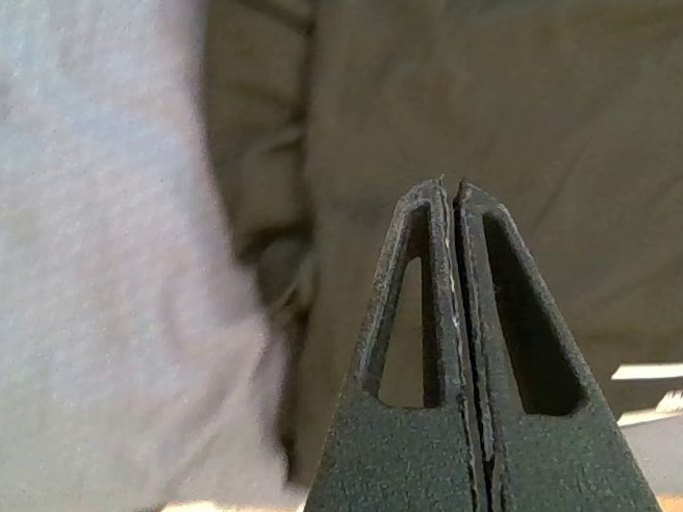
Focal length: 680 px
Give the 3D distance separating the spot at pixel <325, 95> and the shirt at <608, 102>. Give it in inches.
6.1 inches.
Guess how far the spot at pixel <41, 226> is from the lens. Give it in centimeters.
26.8 centimeters.
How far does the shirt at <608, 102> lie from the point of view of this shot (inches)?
13.1 inches.
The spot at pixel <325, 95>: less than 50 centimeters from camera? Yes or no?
Yes.
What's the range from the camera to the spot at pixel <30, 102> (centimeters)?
26.5 centimeters.
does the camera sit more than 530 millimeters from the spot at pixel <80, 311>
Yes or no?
No.
